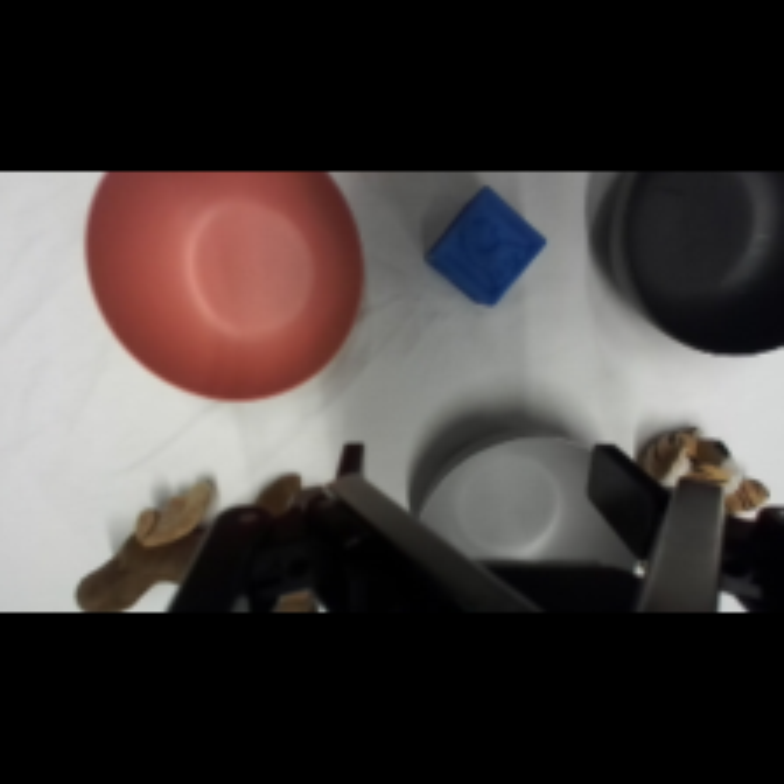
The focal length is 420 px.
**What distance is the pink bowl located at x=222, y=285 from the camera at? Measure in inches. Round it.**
Approximately 13 inches.

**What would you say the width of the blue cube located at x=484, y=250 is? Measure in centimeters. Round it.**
Around 6 centimeters, I'd say.

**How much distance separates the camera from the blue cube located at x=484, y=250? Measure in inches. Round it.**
Close to 11 inches.

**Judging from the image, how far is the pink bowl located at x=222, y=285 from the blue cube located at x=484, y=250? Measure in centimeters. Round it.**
About 20 centimeters, straight-line.

